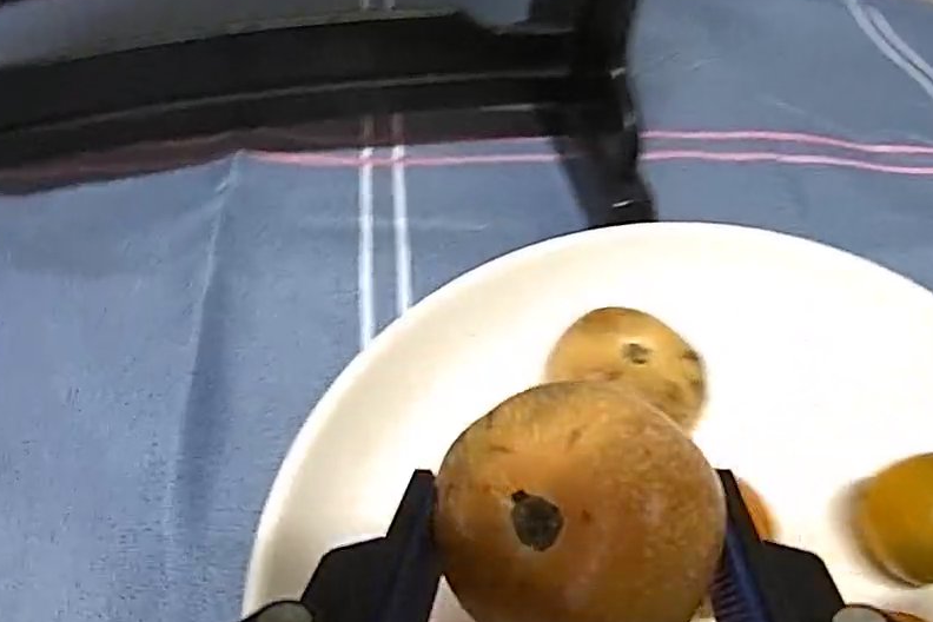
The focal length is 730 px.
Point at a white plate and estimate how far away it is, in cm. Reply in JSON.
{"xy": [840, 369], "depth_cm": 22.4}
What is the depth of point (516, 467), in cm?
9.9
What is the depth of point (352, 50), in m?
0.24
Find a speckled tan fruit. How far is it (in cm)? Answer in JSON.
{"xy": [579, 523], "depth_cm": 9.3}
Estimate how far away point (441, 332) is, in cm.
19.2
